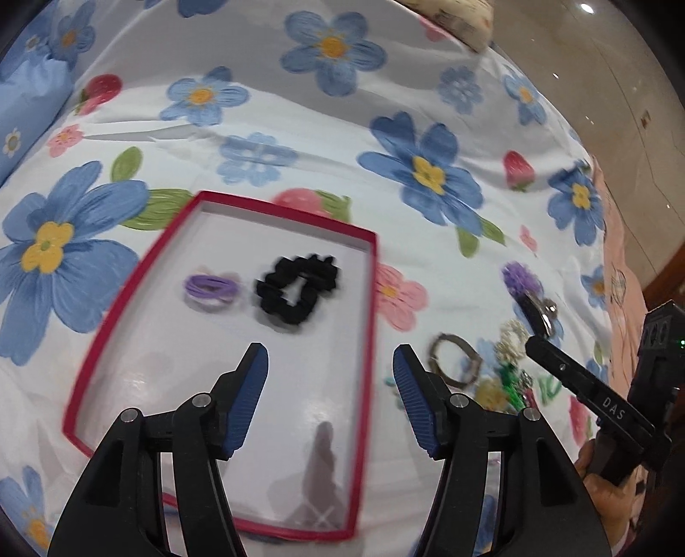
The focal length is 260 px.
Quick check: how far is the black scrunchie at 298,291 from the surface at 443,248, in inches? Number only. 8.5
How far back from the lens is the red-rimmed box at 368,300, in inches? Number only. 9.5
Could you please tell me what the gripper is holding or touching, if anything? Nothing; the jaws are empty.
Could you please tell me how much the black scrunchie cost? I'm sorry, but I can't tell its price from the photo.
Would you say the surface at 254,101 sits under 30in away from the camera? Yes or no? Yes
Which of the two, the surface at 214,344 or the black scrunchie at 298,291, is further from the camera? black scrunchie at 298,291
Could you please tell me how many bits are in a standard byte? Eight bits.
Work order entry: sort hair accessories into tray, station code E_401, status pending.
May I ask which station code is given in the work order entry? E_401
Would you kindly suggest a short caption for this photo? An open gripper hovers over hair accessories and a white tray on a flower-patterned sheet.
